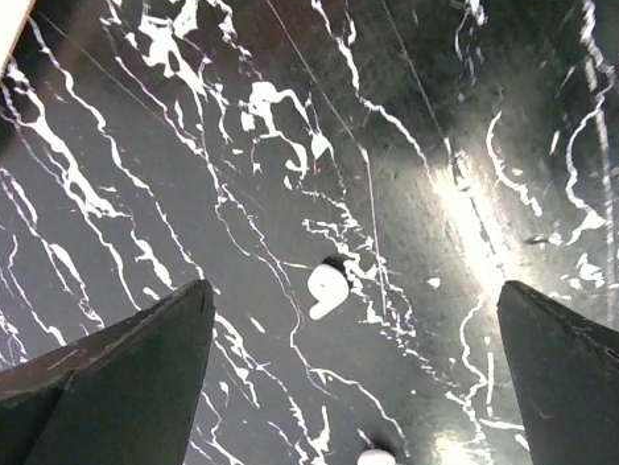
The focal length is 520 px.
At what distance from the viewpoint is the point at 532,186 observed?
17.8 centimetres

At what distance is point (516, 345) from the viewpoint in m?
0.13

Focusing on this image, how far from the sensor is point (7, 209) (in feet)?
1.08

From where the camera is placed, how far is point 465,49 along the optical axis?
0.555 ft

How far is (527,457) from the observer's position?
230 mm

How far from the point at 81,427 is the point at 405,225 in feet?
0.49

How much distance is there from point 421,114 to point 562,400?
11.6cm

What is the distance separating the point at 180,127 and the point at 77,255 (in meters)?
0.12

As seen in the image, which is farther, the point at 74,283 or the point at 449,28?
the point at 74,283

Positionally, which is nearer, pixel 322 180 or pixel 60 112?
pixel 322 180

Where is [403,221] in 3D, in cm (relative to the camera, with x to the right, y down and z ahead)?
(3.8, -0.5, 20.8)

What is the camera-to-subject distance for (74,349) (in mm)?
102

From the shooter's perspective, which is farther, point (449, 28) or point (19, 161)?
point (19, 161)

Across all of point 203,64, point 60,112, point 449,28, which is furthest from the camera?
point 60,112

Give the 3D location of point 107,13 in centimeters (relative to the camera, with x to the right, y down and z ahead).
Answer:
(-8.8, -9.5, 23.2)

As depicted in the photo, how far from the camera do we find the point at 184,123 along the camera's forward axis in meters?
0.24

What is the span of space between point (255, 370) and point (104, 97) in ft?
0.52

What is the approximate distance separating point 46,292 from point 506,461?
293 millimetres

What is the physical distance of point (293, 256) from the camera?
0.794ft

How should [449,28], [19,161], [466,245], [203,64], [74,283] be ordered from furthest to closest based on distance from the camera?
[74,283], [19,161], [203,64], [466,245], [449,28]

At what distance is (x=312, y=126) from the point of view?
0.21 meters

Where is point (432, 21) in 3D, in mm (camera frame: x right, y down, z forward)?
(42, -71, 170)

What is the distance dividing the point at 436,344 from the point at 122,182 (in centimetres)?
17.5
